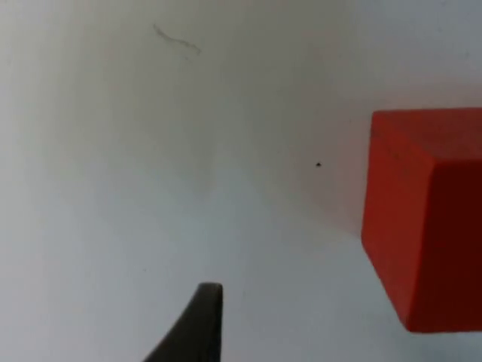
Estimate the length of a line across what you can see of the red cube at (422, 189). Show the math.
Physical size ~ 6.8 cm
Edges: (422, 110), (422, 332)
Apparent size = 332 - 110 = 222 px
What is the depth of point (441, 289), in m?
0.117
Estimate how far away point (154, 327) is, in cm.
19.0
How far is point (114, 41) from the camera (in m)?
0.149
